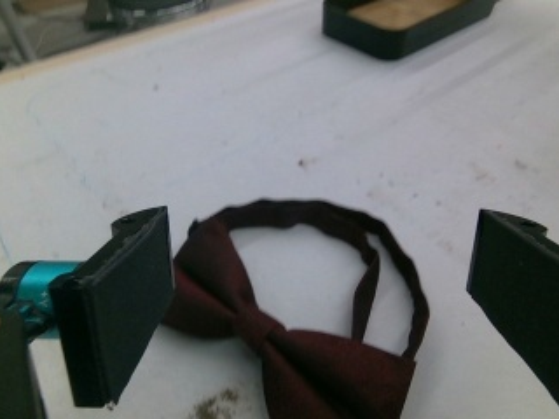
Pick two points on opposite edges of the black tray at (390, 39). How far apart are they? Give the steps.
Actual size ~ 14.7 cm
Edges: (324, 29), (462, 29)
Apparent size = 462 - 324 = 138 px
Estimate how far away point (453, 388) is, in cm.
15.7
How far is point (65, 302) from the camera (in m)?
0.062
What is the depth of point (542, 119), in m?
0.289
